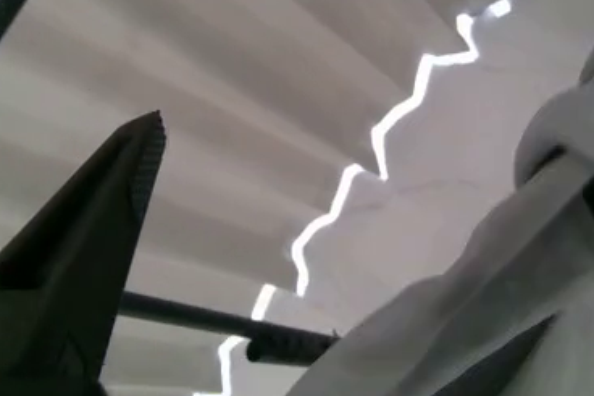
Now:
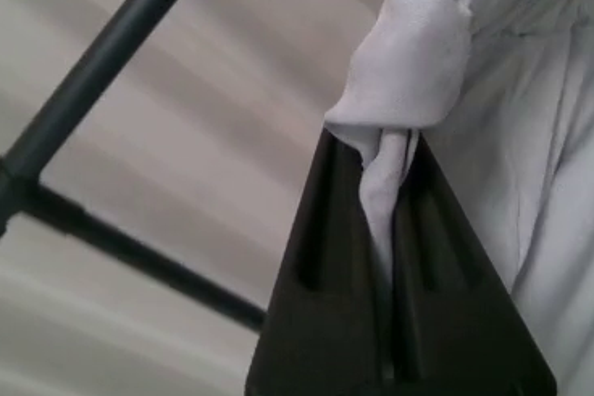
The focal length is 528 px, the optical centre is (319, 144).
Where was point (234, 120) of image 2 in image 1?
[92, 70]
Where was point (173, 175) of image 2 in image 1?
[31, 135]
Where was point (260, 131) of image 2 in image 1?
[122, 78]
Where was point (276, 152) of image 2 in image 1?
[143, 97]
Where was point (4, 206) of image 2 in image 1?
out of view
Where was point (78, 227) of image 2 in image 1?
out of view
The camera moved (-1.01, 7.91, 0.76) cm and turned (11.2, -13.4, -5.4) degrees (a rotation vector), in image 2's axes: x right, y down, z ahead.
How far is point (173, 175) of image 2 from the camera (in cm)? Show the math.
In image 1: (31, 135)
Lens distortion: small
With the camera's turn undone = (31, 135) rotated by (-11.2, 13.4, 5.4) degrees = (171, 216)
Disparity in y = 216 - 175 = 41 px
Pixels from centre = 216 - 144 = 72 px
Depth = (focal length * move down - pixels from centre * move ahead) / disparity = (528 * 7.91 - 72 * 0.76) / 41 = (4176.48 - 54.72) / 41 = 4121.76 / 41 = 100.5 cm
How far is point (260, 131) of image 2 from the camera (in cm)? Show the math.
In image 1: (122, 78)
Lens distortion: small
With the camera's turn undone = (122, 78) rotated by (-11.2, 13.4, 5.4) degrees = (257, 171)
Disparity in y = 171 - 131 = 40 px
Pixels from centre = 171 - 144 = 27 px
Depth = (focal length * move down - pixels from centre * move ahead) / disparity = (528 * 7.91 - 27 * 0.76) / 40 = (4176.48 - 20.52) / 40 = 4155.96 / 40 = 103.9 cm
